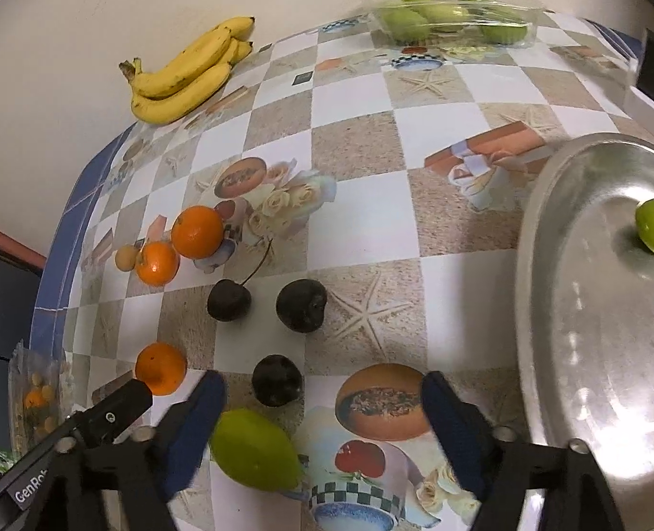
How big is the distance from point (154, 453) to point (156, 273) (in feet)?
0.563

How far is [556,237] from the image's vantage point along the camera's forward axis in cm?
12.1

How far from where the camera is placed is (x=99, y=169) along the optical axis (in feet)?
1.438

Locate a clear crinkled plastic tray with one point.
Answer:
[451, 18]

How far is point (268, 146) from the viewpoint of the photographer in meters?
0.233

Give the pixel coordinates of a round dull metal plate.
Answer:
[576, 350]

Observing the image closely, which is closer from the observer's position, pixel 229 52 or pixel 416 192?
pixel 416 192

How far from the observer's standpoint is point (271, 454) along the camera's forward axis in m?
0.115

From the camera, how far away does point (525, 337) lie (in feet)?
0.308

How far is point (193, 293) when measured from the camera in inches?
8.08

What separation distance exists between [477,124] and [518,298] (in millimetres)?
137

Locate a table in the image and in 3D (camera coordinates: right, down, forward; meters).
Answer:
[361, 148], at (0.024, -0.083, 0.197)

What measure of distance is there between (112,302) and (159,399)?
0.443 ft

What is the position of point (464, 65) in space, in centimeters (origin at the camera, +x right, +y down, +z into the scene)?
(12.2, -18.4, 19.9)

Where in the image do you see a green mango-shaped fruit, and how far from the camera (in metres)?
(254, 449), 0.115 metres

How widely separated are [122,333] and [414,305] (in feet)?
0.840

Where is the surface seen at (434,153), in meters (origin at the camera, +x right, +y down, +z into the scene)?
(0.070, -0.075, 0.175)

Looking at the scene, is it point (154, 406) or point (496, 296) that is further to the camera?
point (154, 406)

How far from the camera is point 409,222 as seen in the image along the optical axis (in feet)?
0.540

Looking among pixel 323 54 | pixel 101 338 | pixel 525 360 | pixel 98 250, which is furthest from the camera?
pixel 98 250

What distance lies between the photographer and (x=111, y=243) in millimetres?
289
